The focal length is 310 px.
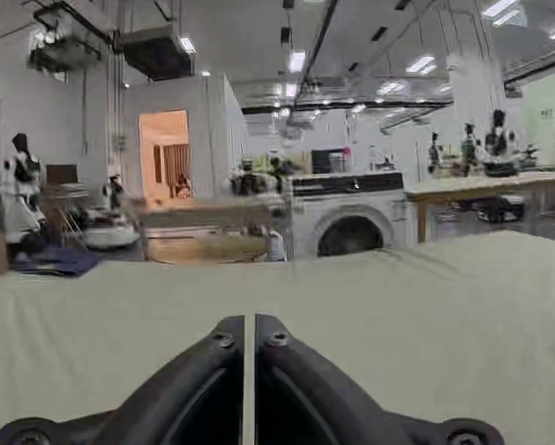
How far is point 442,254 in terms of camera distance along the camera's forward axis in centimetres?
91.6

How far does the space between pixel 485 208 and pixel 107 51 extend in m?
7.383

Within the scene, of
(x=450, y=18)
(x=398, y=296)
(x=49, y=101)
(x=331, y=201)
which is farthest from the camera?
(x=450, y=18)

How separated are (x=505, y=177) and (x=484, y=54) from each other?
563.7 centimetres

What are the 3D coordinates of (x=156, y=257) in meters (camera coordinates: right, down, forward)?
(-0.704, 0.217, 1.707)

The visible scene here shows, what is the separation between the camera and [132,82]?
6010mm

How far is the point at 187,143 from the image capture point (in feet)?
20.222

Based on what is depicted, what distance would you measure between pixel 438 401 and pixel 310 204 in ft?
3.837

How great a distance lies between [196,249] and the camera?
1.850m

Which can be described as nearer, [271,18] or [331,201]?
[331,201]

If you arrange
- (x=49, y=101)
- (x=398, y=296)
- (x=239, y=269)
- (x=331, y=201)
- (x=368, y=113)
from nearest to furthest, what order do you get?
(x=398, y=296), (x=239, y=269), (x=331, y=201), (x=49, y=101), (x=368, y=113)

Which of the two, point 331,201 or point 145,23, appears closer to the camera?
point 331,201

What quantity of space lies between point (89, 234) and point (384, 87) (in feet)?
27.459

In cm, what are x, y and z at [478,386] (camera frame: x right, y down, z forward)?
(28.0, 23.3, 33.5)

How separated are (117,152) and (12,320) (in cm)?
613.9

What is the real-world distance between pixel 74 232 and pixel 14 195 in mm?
1222

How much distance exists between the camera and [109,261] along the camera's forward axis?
1.059 meters

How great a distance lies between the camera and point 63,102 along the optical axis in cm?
473.5

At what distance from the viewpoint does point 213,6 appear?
6165 mm

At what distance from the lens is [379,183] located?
1.457 meters

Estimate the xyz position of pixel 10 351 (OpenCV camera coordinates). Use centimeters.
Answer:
(-46.9, 25.7, 38.7)

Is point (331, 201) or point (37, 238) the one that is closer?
point (331, 201)

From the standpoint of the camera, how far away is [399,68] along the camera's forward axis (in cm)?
783.7
